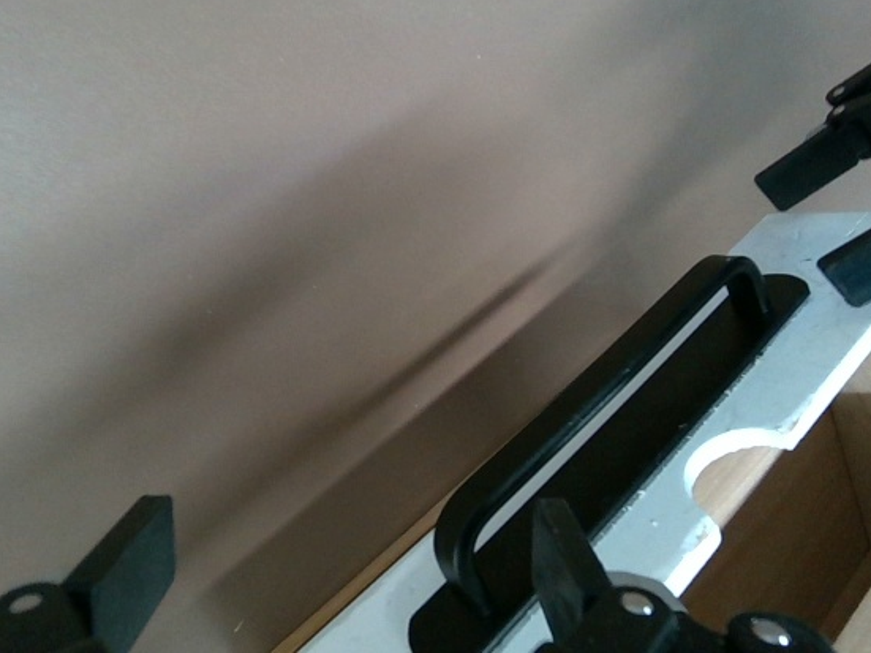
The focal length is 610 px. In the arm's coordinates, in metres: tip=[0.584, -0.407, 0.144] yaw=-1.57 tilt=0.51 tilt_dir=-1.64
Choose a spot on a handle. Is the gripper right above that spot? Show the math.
Handle: pixel (492, 486)
Where the gripper would land: (220, 379)
Offset right in the picture: about 0.054 m
Offset up in the picture: about -0.010 m
Picture right, in the arm's axes = (cos(yaw), sin(yaw)) = (cos(-1.57), sin(-1.57)) = (0.001, -1.000)
Picture up, in the arm's axes = (-sin(yaw), cos(yaw)) = (1.000, 0.001)
Move = offset right * picture right + offset up * picture up = 0.054 * (0.001, -1.000) + (-0.010) * (1.000, 0.001) = (-0.010, -0.054) m
Goal = tip + move = (0.584, -0.407) + (-0.010, -0.054) = (0.574, -0.461) m
Distance to move = sqrt((-0.010)^2 + (-0.054)^2) = 0.055 m
Lined up (within 0.02 m)? 0.055 >= 0.02, so no
